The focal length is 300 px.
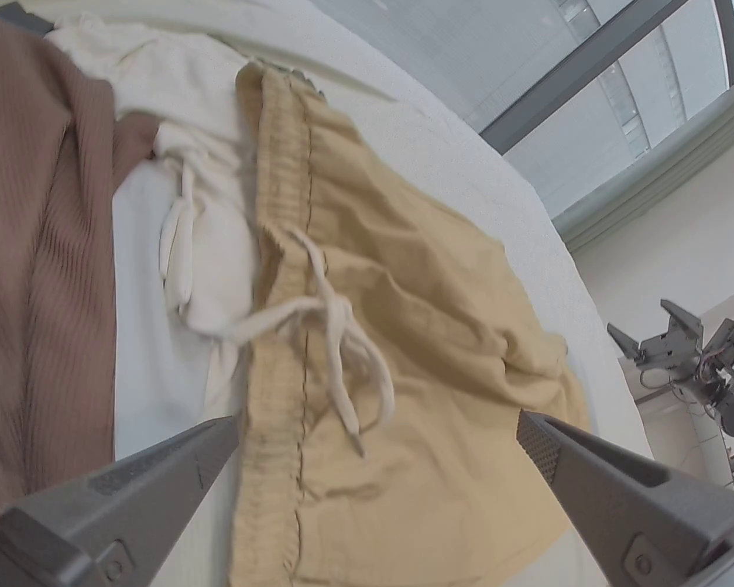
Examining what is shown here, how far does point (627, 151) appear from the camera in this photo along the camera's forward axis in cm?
127.4

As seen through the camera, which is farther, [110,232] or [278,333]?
[278,333]

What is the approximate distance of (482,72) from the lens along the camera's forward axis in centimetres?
106.8

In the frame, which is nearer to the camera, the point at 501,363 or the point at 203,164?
the point at 203,164

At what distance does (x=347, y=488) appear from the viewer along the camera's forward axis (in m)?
0.145

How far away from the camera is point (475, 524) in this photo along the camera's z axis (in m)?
0.192

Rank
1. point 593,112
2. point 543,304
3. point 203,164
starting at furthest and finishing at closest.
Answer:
point 593,112 → point 543,304 → point 203,164

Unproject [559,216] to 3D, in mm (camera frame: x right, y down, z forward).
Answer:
(1162, -449, 1593)

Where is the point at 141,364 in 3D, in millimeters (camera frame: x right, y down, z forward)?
(-94, 31, 108)

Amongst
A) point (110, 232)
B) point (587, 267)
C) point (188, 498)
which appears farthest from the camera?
point (587, 267)

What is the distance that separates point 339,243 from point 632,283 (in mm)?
2180

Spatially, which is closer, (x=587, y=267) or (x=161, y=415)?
(x=161, y=415)

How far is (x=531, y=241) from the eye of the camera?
0.706 m

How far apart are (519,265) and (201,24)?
62.9cm

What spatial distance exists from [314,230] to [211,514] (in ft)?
0.493

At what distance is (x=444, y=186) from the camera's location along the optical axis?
47.4 centimetres

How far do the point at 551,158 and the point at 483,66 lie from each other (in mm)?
626

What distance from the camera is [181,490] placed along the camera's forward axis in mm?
61

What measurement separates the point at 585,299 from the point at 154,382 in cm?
117.4

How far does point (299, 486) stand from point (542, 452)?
0.340 ft

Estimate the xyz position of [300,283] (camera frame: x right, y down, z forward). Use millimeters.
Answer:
(-32, -5, 146)

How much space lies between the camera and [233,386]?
14.3 centimetres

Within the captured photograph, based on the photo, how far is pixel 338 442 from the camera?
0.520 ft
